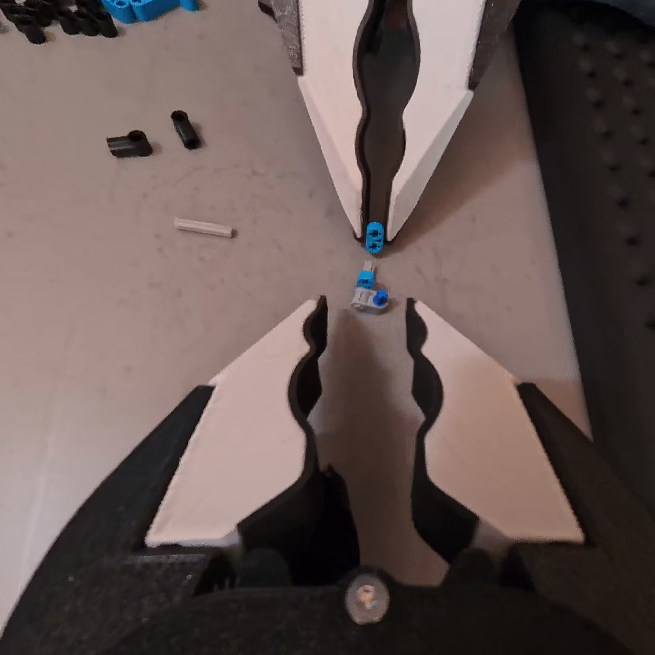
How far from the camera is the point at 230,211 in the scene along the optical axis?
188 mm

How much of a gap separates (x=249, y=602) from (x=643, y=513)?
0.063 meters

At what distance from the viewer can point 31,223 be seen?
0.178 m

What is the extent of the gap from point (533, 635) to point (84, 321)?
0.172 m

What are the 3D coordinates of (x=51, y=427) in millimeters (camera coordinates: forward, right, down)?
(151, -95, 35)

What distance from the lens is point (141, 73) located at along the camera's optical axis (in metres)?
0.210

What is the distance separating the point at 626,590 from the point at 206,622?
0.057 m

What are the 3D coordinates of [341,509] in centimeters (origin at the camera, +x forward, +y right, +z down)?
(14.7, 0.6, 6.8)

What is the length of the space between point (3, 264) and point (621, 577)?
0.212 m

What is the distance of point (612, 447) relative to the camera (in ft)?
0.501

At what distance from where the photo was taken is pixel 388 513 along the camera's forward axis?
0.148 m

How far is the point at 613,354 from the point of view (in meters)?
0.161

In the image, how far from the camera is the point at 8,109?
19.6cm

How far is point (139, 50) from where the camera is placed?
215 mm

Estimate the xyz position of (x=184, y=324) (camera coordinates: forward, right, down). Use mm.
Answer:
(168, -56, -1)

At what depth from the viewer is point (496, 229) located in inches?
7.78
